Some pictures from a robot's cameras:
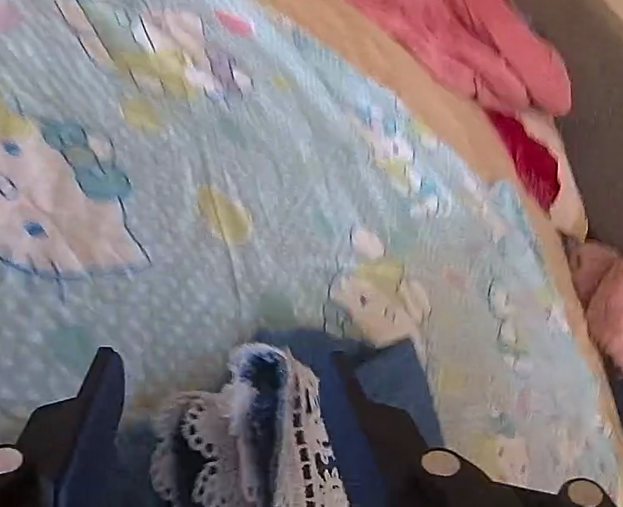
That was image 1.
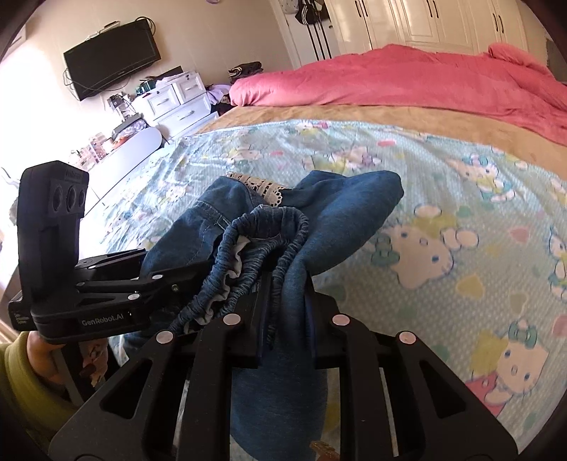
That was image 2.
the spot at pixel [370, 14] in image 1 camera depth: 755 mm
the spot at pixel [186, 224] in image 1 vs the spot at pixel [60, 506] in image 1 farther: the spot at pixel [186, 224] in image 1
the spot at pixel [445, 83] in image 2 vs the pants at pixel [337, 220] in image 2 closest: the pants at pixel [337, 220] in image 2
